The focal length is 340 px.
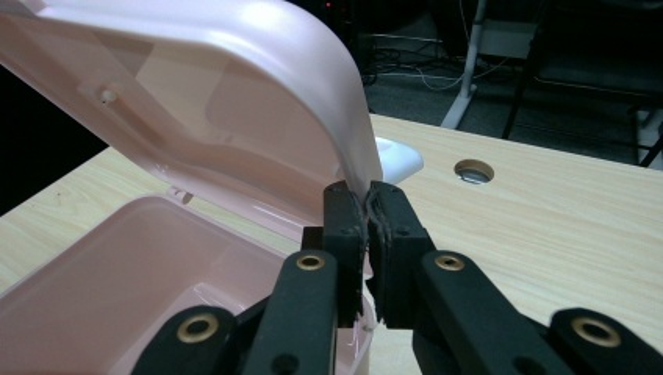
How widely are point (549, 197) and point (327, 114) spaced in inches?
16.12

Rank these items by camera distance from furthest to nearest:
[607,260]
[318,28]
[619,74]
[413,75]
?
[413,75] → [619,74] → [607,260] → [318,28]

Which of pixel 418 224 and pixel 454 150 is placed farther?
pixel 454 150

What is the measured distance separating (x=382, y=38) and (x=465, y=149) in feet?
6.564

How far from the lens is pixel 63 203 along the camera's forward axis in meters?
0.468

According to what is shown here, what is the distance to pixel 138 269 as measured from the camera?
291 mm

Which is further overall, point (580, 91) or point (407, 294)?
point (580, 91)

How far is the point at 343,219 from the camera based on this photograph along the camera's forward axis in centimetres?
8.5

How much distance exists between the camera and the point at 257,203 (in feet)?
0.737

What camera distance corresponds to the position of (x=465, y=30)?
5.926 ft

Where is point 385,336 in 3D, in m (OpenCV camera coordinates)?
(0.048, 0.133, 0.300)

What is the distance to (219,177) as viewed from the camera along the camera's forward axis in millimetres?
235

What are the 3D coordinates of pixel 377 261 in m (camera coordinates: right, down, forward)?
(0.011, 0.018, 0.082)

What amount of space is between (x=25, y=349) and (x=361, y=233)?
0.924 ft

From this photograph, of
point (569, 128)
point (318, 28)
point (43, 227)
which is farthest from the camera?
point (569, 128)

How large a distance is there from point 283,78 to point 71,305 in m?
0.273

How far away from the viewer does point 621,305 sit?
302mm

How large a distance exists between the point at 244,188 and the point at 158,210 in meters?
0.097

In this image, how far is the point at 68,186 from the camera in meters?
0.496

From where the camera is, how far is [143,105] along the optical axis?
0.703 feet

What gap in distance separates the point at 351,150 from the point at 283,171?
0.114m

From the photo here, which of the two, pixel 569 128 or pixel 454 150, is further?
pixel 569 128

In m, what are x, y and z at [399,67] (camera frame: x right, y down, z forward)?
(0.414, -0.720, 2.050)
